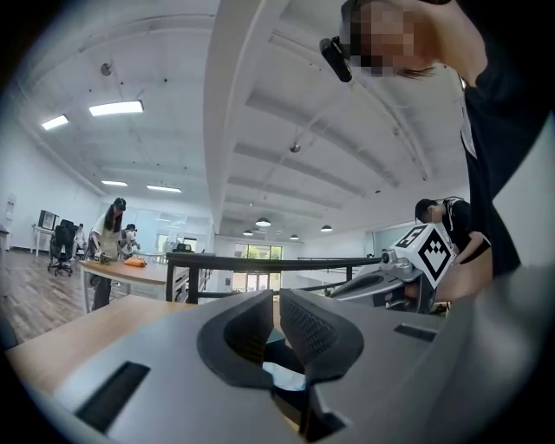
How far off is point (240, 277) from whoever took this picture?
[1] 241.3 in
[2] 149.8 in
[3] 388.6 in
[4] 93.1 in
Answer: 1
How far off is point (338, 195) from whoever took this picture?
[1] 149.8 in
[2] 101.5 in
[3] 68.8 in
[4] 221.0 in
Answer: 4
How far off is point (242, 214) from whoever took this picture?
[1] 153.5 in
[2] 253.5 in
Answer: 2
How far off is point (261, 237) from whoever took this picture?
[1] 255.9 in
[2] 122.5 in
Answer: 1
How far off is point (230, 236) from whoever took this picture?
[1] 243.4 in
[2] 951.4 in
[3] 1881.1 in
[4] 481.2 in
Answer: 1
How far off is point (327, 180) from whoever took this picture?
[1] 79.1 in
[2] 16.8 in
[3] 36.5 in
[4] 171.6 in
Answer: 4
